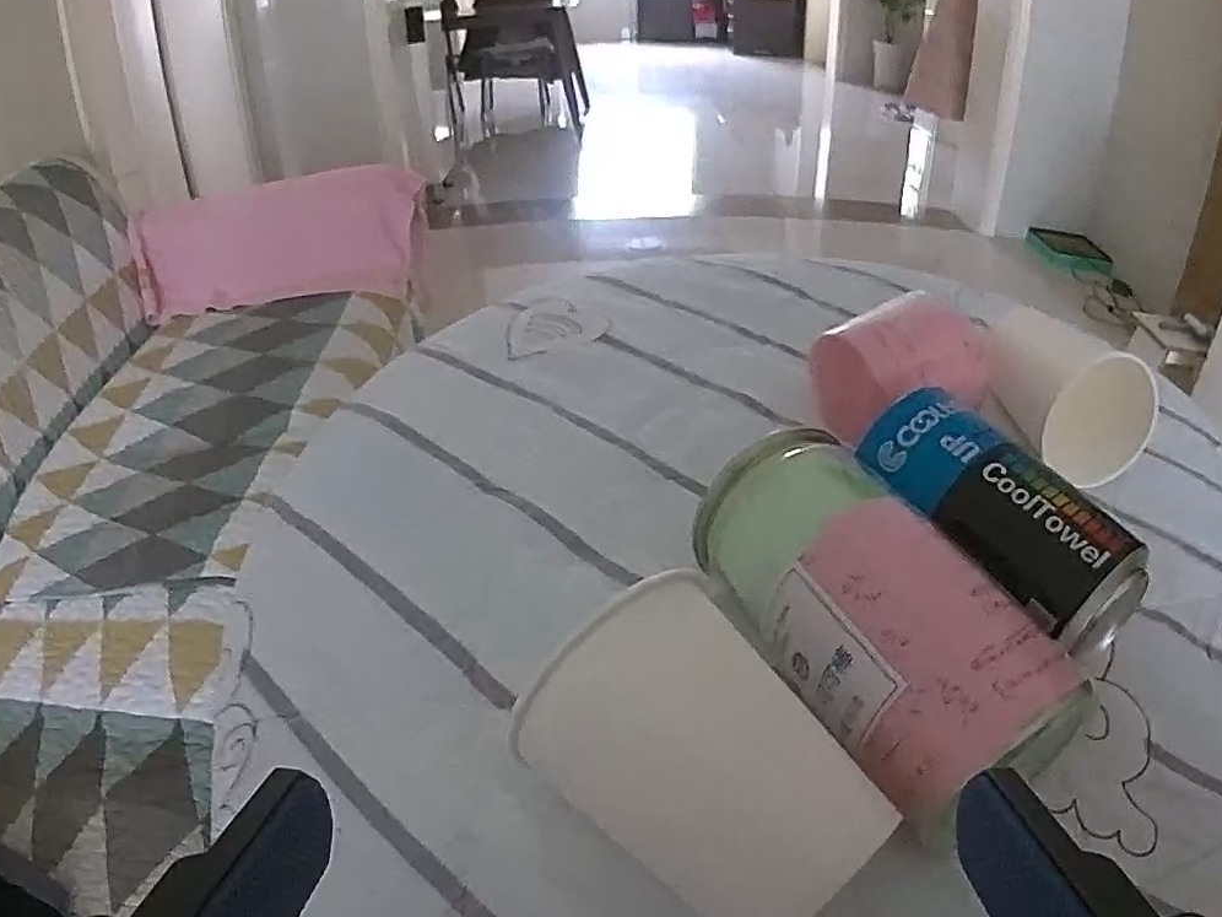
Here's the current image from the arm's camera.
Input: Which would the camera see as farther away: the pink pillow near <338, 227> or the white paper cup near <652, 721>? Tell me briefly.
Output: Farther: the pink pillow
Input: In the real world, how wide is the white paper cup near <652, 721>? Tell me briefly.
Output: Around 2.2 inches, I'd say.
Input: What depth does the camera see the pink cup near <917, 338> at? Tell me briefly.
Output: Roughly 12.5 inches from the viewpoint.
